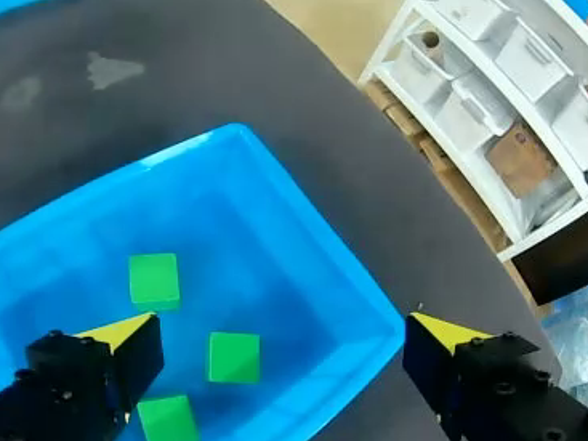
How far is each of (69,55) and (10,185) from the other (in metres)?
0.169

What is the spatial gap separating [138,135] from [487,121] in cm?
134.4

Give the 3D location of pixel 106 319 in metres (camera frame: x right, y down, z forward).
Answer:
(-0.125, 0.068, 0.196)

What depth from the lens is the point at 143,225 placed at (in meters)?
0.225

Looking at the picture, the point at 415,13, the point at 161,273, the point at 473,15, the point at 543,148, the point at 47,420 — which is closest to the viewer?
the point at 47,420

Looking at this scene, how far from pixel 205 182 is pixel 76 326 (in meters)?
0.140

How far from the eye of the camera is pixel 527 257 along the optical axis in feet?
4.322

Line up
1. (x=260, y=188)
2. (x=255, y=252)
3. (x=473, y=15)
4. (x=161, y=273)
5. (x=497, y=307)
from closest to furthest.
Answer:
(x=161, y=273) → (x=260, y=188) → (x=255, y=252) → (x=497, y=307) → (x=473, y=15)

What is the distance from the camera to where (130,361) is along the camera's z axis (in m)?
0.085

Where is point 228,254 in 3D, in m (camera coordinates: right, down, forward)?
(-0.048, 0.025, 0.243)

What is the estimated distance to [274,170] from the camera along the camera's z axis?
0.673ft

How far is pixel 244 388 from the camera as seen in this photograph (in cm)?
20.6

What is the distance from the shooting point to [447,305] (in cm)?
28.2

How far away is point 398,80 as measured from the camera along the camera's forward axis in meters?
1.466

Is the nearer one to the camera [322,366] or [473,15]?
[322,366]

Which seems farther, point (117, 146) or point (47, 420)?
point (117, 146)

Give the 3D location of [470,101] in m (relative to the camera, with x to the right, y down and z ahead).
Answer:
(0.727, -0.481, 1.201)

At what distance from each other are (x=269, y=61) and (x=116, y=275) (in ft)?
0.910

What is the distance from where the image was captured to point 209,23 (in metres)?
0.361

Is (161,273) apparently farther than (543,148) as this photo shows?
No

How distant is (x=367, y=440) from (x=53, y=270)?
255 millimetres

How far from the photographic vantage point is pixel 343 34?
175.3cm

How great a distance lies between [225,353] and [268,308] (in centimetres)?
5.3
